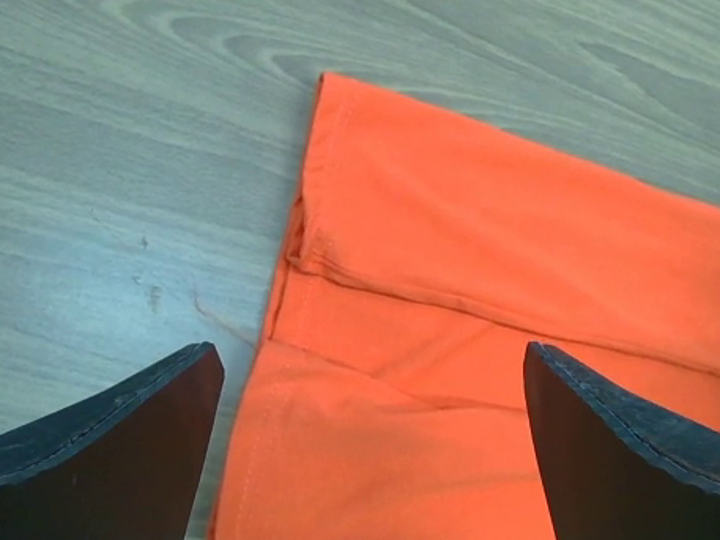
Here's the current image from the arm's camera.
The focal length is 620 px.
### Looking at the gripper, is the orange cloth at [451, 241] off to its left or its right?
Right.

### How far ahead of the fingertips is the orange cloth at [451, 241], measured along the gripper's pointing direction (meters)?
0.137 m.

